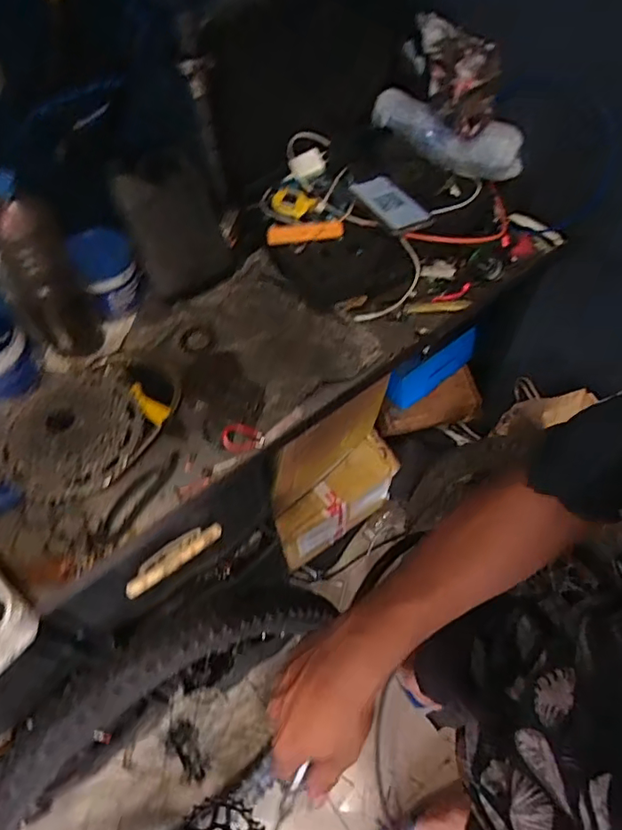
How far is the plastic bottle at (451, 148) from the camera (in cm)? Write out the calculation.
Endpoints: (371, 115), (522, 162)
Real span ≈ 25.4 cm
Apparent span = √((522 − 371)² + (162 − 115)²) = 158 px
Focal length ≈ 540 px
Distance = focal length × real span ÷ apparent span = 540 × 25.4 ÷ 158 = 86.8 cm
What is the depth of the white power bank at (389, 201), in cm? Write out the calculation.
Endpoints: (361, 181), (417, 228)
Real span ≈ 11.0 cm
Apparent span = √((417 − 361)² + (228 − 181)²) = 73 px
Distance = focal length × real span ÷ apparent span = 540 × 11.0 ÷ 73 = 81.4 cm
